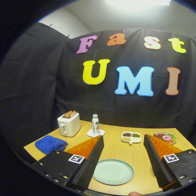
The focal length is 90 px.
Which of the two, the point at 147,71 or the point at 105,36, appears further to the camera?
the point at 105,36

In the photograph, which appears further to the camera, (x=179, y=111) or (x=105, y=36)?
(x=105, y=36)

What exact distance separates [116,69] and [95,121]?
23.43 inches

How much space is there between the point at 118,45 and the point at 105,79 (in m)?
0.489

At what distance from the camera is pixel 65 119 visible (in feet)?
2.156

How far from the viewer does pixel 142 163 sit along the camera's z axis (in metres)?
0.313

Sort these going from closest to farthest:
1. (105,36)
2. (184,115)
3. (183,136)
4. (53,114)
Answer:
(183,136), (184,115), (105,36), (53,114)

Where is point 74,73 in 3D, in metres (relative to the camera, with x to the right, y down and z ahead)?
(-0.313, -0.354, 1.071)

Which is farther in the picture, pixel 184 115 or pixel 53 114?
pixel 53 114

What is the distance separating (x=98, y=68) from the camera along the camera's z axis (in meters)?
0.928

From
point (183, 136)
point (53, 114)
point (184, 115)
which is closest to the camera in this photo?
point (183, 136)

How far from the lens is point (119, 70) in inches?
32.61

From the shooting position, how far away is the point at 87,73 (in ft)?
3.245

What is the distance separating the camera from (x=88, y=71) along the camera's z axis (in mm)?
984

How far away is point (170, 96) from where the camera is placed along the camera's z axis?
0.635m

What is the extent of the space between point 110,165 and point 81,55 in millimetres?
1267

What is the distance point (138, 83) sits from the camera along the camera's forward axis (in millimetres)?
758

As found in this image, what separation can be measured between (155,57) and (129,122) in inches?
31.70

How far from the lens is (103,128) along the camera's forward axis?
0.824 metres

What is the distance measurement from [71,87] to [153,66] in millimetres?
965

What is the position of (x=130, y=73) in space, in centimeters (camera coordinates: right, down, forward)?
(30.1, -26.9, 78.3)

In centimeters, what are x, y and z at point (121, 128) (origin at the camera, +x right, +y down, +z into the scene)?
(21.9, 34.4, 81.8)

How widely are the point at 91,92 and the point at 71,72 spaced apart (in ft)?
1.457
